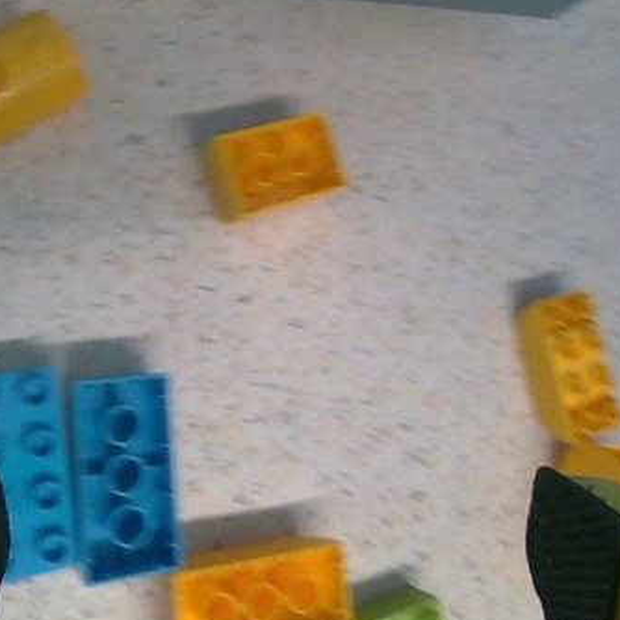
Does moving the orange brick at <258, 606> a short way to the right in the image take it farther from the loose blue bricks at <125, 476>?
(A) yes (B) no
Answer: A
If the arm is centered on the loose blue bricks at <125, 476> and needs to be centered on the orange brick at <258, 606>, does it move right or left in the camera view?
(A) right (B) left
Answer: A
If y increases upward from the bottom of the image, is the y of the orange brick at <258, 606> minus the y of the loose blue bricks at <125, 476> positive or negative?
(A) negative (B) positive
Answer: A
